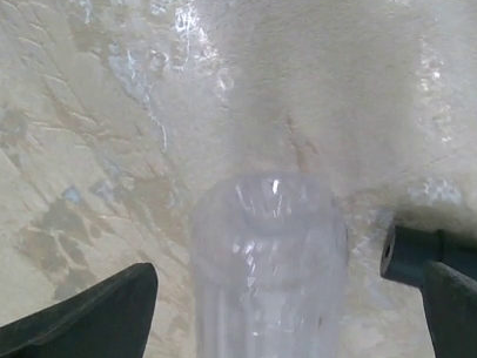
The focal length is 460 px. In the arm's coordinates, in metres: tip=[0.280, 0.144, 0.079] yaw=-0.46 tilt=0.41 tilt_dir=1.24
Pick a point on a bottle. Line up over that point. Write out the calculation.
Bottle: pixel (270, 232)
Going straight down, the gripper lands at: (296, 187)
Offset right in the image ≈ -0.014 m
Offset up in the image ≈ -0.025 m
Image right, in the arm's axes = (cos(yaw), sin(yaw)) = (cos(-0.46), sin(-0.46)) = (0.896, -0.444)
Image up, in the arm's axes = (-sin(yaw), cos(yaw)) = (0.444, 0.896)
Move = offset right · image right + offset up · image up = -0.014 · (0.896, -0.444) + (-0.025) · (0.444, 0.896) = (-0.024, -0.016) m
Goal = tip + move = (0.280, 0.144) + (-0.024, -0.016) = (0.256, 0.128) m
Length of the move = √((-0.024)² + (-0.016)²) = 0.029 m
Lined up already (within 0.02 m)? 0.029 ≥ 0.02, so no
